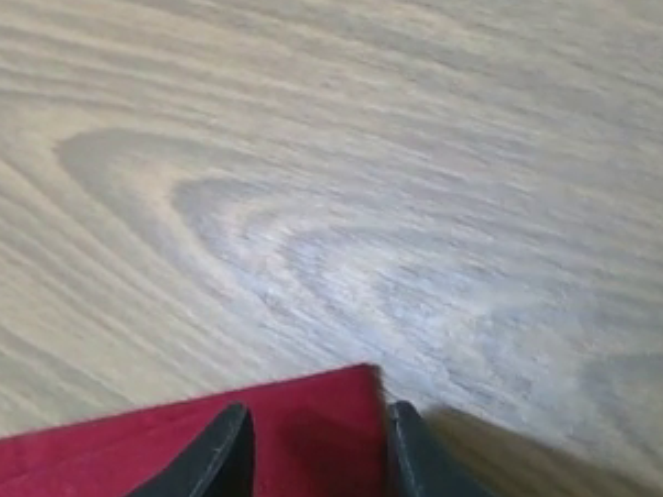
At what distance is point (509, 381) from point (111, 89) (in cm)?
10.9

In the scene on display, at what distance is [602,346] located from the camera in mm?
139

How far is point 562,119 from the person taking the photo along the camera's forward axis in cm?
14.8

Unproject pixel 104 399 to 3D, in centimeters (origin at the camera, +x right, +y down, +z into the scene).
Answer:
(-4.8, 3.2, 18.2)

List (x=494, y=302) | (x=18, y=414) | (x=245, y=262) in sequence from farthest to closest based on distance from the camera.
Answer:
(x=18, y=414), (x=245, y=262), (x=494, y=302)

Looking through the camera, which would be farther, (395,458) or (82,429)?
(82,429)

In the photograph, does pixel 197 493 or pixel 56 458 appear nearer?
pixel 197 493

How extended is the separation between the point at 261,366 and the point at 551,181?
2.53 inches

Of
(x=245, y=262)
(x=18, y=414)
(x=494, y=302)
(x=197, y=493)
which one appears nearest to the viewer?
(x=197, y=493)

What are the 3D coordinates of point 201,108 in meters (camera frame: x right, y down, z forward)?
(-0.027, -0.029, 0.182)

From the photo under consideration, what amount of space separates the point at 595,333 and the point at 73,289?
11.2 centimetres

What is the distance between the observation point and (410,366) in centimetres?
15.3

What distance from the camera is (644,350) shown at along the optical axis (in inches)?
5.34

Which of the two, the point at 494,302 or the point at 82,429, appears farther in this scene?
the point at 82,429

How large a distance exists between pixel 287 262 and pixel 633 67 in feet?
0.23

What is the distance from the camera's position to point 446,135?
0.16 meters

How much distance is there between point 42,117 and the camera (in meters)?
0.20

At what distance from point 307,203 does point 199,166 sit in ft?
0.09

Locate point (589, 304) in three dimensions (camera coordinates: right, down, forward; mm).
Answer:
(42, 9, 141)

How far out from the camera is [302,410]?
0.525 ft

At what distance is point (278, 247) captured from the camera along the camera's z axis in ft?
0.55

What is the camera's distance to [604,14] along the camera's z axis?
0.15 m

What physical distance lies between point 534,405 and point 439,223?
0.119 ft
